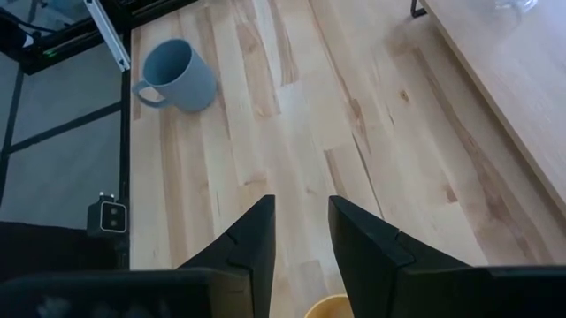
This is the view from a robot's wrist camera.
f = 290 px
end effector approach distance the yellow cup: 11.5cm
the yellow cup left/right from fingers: right 4.2cm
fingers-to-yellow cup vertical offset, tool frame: down 17.0cm
